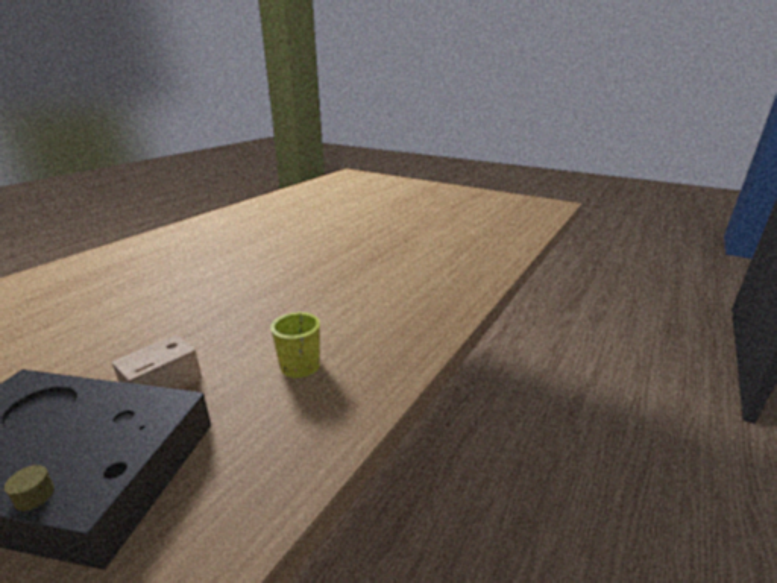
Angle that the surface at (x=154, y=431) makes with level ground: 0°
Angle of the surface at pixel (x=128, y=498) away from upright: 1°
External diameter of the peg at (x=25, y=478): 2 cm
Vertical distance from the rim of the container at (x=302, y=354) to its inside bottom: 5 cm
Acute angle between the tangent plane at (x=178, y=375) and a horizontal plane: 90°
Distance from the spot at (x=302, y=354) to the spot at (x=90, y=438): 19 cm
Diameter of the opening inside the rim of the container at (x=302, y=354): 4 cm
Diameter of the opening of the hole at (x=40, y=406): 5 cm
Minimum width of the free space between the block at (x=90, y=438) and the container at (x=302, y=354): 9 cm
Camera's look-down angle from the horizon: 28°
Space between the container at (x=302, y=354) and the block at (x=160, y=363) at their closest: 8 cm
